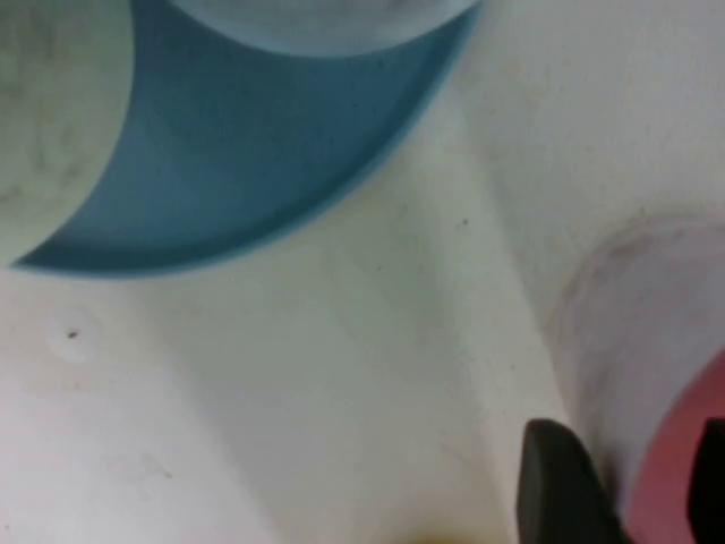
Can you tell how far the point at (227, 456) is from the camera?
8.0 in.

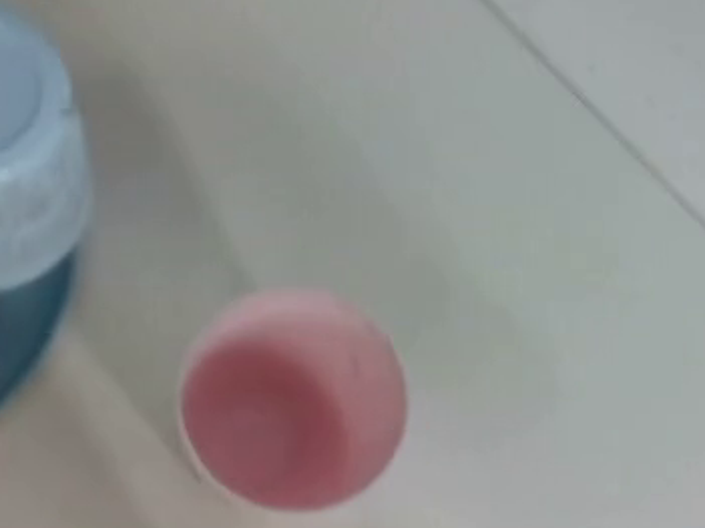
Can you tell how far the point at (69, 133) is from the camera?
14.1 in.

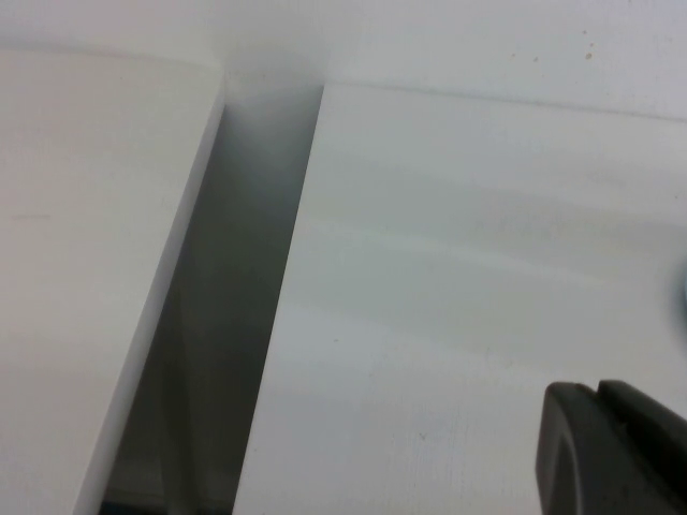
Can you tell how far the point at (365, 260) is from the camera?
15.2 in.

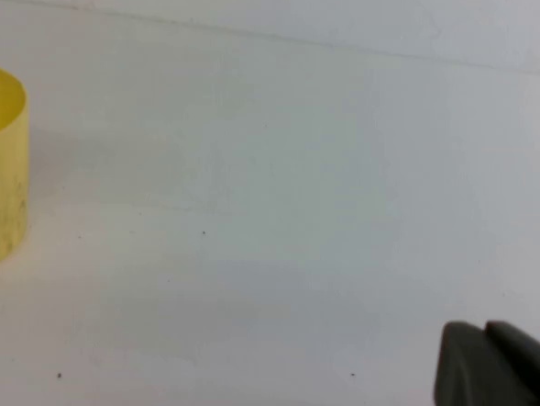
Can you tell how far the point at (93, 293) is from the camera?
11.4 in.

